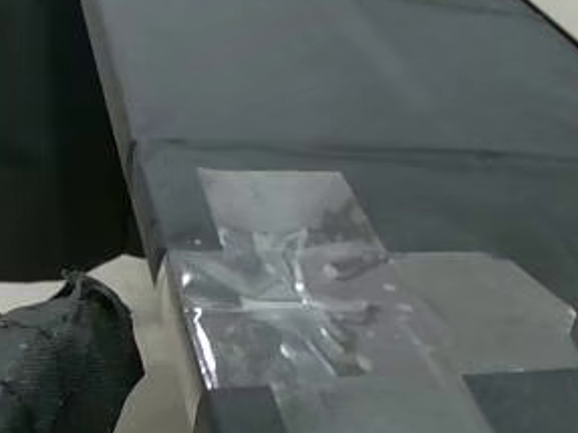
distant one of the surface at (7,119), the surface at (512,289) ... surface at (7,119)
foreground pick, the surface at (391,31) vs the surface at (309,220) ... surface at (309,220)
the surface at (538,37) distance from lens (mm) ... 516
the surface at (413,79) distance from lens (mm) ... 407
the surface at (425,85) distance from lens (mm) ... 403
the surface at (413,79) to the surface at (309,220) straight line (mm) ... 155
